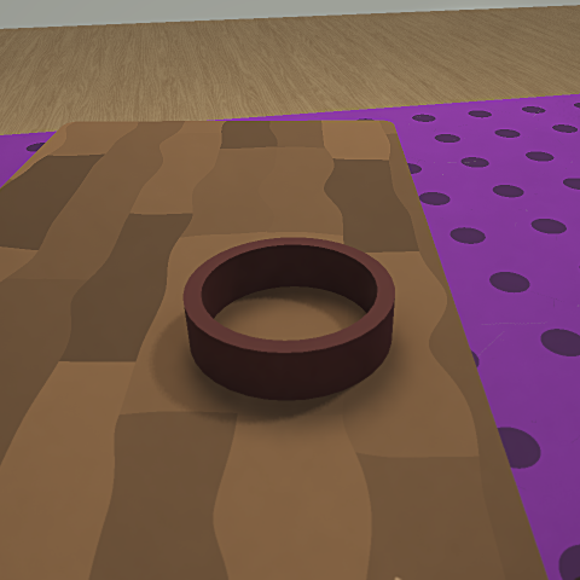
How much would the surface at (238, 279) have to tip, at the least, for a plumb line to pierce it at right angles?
90°
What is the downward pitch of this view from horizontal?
33°
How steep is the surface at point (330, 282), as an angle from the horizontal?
90°
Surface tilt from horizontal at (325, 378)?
90°
